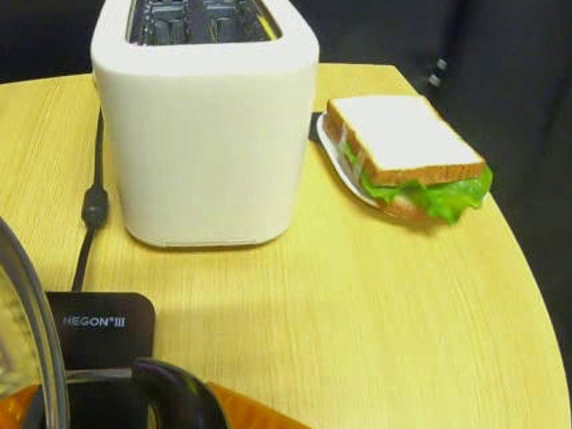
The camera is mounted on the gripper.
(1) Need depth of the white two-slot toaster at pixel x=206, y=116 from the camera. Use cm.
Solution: About 21.0cm from the camera.
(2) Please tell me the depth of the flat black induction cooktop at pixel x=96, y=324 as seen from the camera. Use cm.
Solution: About 20.1cm.
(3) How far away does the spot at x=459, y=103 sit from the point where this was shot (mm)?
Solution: It's about 798mm away.
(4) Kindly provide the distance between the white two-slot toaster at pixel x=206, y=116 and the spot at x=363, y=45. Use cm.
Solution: Best guess: 60.7cm.
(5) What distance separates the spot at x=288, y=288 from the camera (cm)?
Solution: Close to 29.0cm.
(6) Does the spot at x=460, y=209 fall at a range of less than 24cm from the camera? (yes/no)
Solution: no
